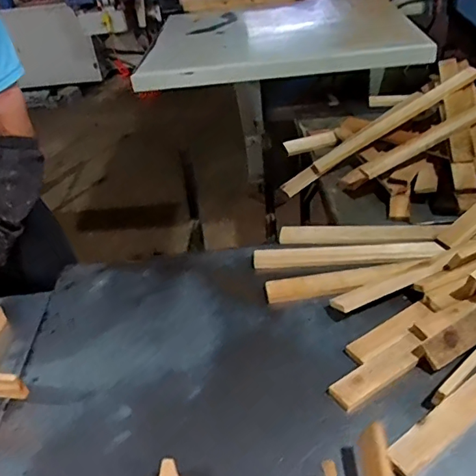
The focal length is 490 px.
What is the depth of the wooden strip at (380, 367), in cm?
81.3
